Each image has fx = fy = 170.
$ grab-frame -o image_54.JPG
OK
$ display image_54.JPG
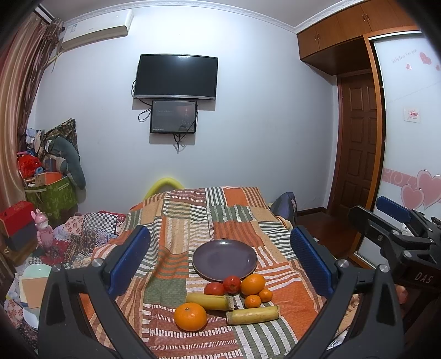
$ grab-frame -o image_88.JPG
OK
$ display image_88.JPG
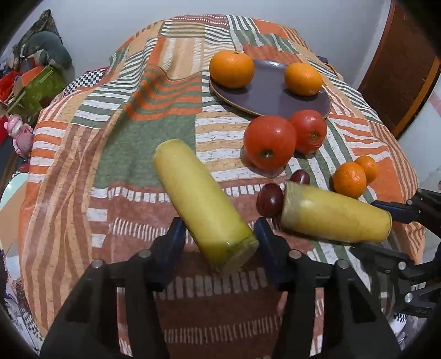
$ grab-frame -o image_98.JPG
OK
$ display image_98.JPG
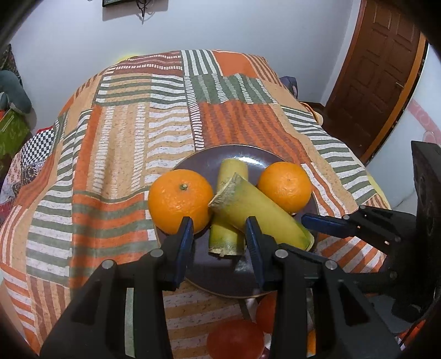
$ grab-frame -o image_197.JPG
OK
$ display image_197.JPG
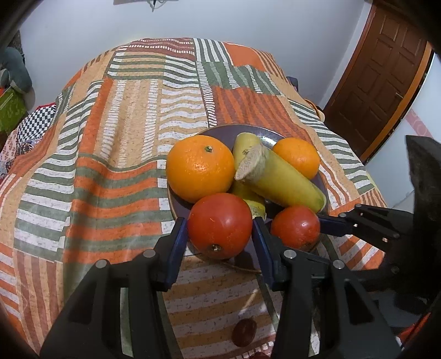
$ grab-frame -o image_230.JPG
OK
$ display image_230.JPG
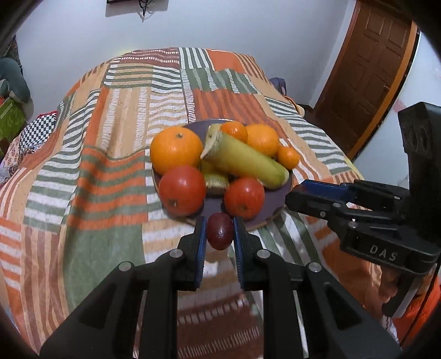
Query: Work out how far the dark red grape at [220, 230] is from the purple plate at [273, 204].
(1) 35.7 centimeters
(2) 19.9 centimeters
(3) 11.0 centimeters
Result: (3) 11.0 centimeters
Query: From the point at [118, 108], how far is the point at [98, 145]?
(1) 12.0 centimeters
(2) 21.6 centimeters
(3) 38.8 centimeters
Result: (1) 12.0 centimeters
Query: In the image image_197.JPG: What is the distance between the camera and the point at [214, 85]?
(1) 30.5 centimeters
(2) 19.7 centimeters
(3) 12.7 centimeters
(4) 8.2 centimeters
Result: (1) 30.5 centimeters
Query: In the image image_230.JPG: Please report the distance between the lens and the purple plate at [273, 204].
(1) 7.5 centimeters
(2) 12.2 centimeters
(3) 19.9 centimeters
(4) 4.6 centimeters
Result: (3) 19.9 centimeters
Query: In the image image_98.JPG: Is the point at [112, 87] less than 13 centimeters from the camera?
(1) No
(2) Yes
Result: (1) No
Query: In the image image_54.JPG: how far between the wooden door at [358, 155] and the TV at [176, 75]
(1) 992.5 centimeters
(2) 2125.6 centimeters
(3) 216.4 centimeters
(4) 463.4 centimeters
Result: (3) 216.4 centimeters
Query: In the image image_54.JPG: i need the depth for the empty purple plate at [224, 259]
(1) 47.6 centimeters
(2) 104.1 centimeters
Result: (1) 47.6 centimeters
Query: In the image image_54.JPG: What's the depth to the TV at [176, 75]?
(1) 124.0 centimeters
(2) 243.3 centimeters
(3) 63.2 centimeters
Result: (1) 124.0 centimeters
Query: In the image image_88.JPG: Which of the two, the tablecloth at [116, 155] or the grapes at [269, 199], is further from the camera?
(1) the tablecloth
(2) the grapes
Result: (1) the tablecloth
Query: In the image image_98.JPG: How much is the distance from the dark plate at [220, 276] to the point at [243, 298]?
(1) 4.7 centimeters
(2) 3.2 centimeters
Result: (2) 3.2 centimeters
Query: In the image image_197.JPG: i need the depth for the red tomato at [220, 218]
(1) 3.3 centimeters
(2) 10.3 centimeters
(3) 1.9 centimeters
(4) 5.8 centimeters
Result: (2) 10.3 centimeters
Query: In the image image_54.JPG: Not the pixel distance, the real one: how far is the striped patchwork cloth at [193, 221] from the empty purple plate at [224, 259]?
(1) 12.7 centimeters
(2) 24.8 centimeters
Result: (2) 24.8 centimeters
